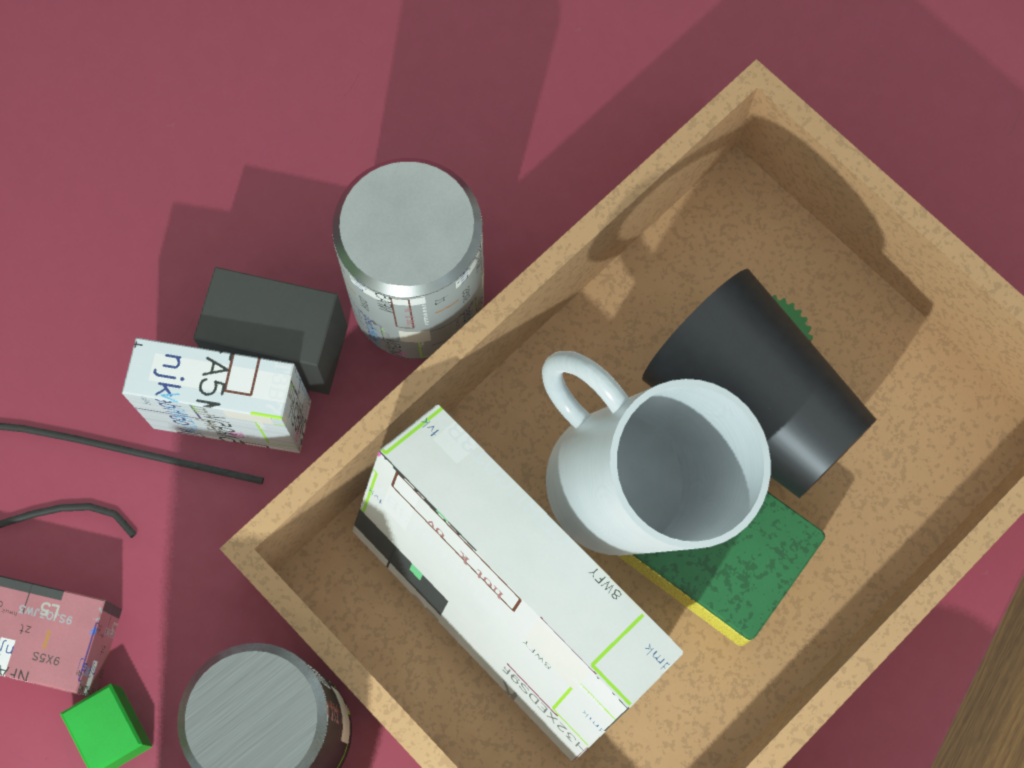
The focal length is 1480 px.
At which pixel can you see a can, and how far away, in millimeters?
(410, 254), 721 millimeters

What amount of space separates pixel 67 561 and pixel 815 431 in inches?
15.64

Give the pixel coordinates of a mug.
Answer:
[663, 463]

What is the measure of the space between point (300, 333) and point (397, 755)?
0.223 meters

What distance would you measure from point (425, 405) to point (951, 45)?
0.391 meters

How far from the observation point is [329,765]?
2.315 ft

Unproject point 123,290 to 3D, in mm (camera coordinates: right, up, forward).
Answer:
(-218, 53, 831)

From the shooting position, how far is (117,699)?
74.4cm

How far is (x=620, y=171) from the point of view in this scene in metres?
0.854

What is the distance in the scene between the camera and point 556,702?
0.717 meters

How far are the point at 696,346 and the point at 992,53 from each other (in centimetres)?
30.5

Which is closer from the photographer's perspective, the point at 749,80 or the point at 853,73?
the point at 749,80

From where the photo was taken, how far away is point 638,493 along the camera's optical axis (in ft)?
2.467

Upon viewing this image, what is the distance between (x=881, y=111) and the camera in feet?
2.841

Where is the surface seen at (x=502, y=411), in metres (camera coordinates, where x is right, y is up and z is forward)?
(-0.005, -0.015, 0.810)

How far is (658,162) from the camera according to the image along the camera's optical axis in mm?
774

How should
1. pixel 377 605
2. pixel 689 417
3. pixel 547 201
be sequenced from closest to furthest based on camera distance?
1. pixel 689 417
2. pixel 377 605
3. pixel 547 201

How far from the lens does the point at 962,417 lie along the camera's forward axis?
811 millimetres

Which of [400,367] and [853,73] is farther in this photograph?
[853,73]
